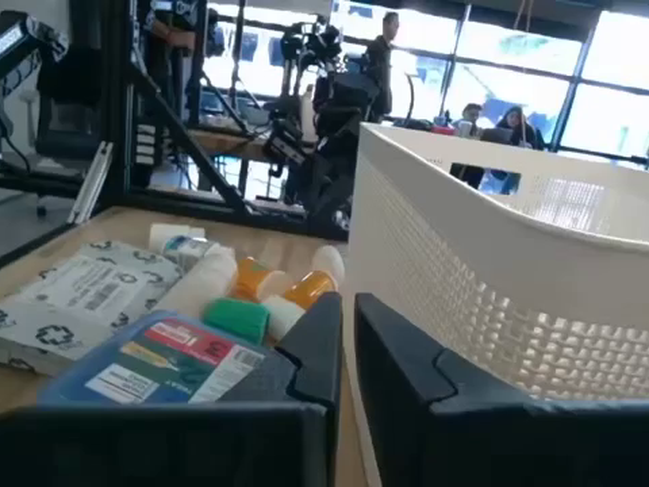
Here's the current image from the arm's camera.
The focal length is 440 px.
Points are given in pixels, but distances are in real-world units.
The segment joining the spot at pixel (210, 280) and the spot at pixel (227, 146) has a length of 124 cm.
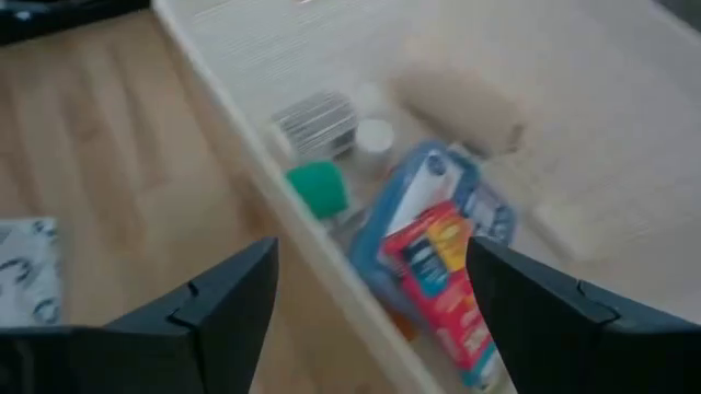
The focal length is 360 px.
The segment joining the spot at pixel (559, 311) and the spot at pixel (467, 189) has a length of 25 cm.
